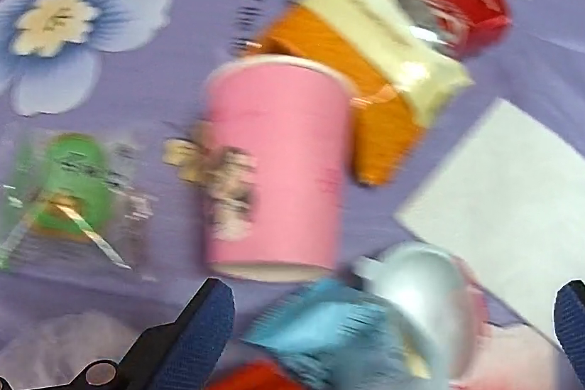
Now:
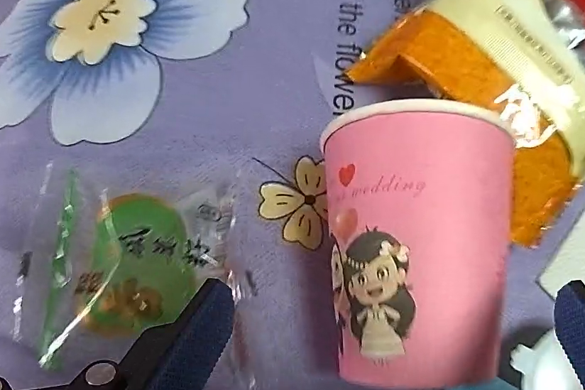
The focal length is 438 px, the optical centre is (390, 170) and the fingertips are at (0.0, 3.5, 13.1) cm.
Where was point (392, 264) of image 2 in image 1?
[245, 170]
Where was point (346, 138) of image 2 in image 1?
[216, 88]
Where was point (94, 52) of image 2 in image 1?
[49, 48]
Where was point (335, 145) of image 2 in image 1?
[210, 94]
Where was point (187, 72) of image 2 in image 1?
[120, 61]
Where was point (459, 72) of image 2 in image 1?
[317, 47]
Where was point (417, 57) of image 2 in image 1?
[286, 38]
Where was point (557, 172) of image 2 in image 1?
[402, 122]
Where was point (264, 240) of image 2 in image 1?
[166, 177]
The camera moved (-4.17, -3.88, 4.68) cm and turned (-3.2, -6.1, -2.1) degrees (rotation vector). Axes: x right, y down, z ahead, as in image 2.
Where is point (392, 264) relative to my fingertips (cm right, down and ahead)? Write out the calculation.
In image 1: (245, 170)
Lens distortion: small
With the camera's turn undone = (245, 170) rotated by (3.2, 6.1, 2.1) degrees = (295, 142)
Disparity in y = 142 − 264 = -122 px
Pixels from centre = 142 − 170 = -28 px
Depth = (focal length × move down − pixels from centre × move ahead) / disparity = (438 × (-3.88) − (-28) × 4.68) / (-122) = (-1699.44 − (-131.04)) / (-122) = -1568.4 / (-122) = 12.9 cm
Right of the camera = (x − centre x) × depth / focal length = (392 − 390) × 12.9 / 438 = 0.1 cm
Down from the camera = (y − centre y) × depth / focal length = (264 − 170) × 12.9 / 438 = 2.8 cm
Offset = (right, down, depth) − fingertips = (0.1, 2.8, 12.9) − (0.0, 3.5, 13.1) = (0.1, -0.7, -0.2) cm
Between the fingers? yes
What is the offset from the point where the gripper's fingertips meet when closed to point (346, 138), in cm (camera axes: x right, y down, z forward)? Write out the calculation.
In image 1: (216, 88)
Lens distortion: too large to triangulate
Depth by eye ≈ 13.8 cm
Right of the camera = (x − centre x) × depth / focal length = (346 − 390) × 13.8 / 438 = -1.4 cm
Down from the camera = (y − centre y) × depth / focal length = (138 − 170) × 13.8 / 438 = -1.0 cm
Offset = (right, down, depth) − fingertips = (-1.4, -1.0, 13.8) − (0.0, 3.5, 13.1) = (-1.4, -4.5, 0.7) cm
Between the fingers? no
